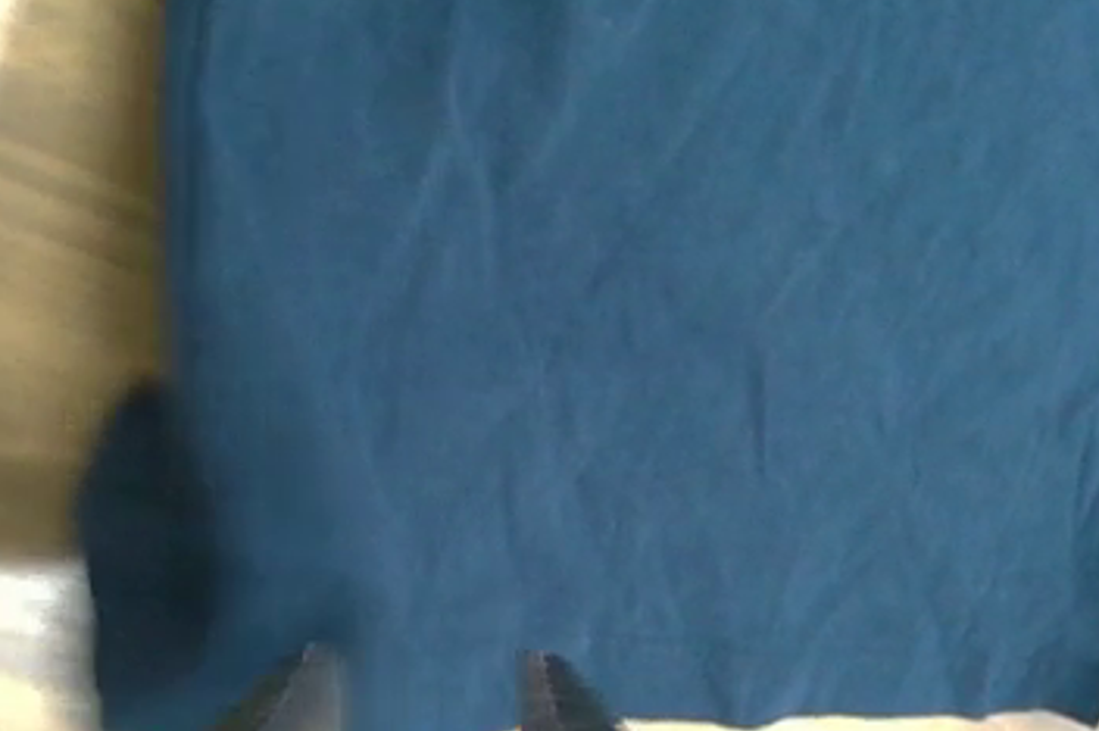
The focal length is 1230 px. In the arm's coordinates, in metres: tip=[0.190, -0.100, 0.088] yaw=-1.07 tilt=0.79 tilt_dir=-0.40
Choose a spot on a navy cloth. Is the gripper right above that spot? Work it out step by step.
Navy cloth: at (747, 204)
Going straight down, the gripper lands at: (143, 482)
Gap right in the image ≈ 0.149 m
Gap up in the image ≈ 0.031 m
Image right, in the arm's axes = (cos(yaw), sin(yaw)) = (cos(-1.07), sin(-1.07)) = (0.480, -0.877)
Image up, in the arm's axes = (-sin(yaw), cos(yaw)) = (0.877, 0.480)
Move = gap right × image right + gap up × image up = 0.149 × (0.480, -0.877) + 0.031 × (0.877, 0.480) = (0.099, -0.116) m
New position = tip + move = (0.190, -0.100) + (0.099, -0.116) = (0.289, -0.216) m
Length of the move = √(0.099² + (-0.116)²) = 0.153 m
Lined up (within 0.02 m)? 0.153 ≥ 0.02, so no
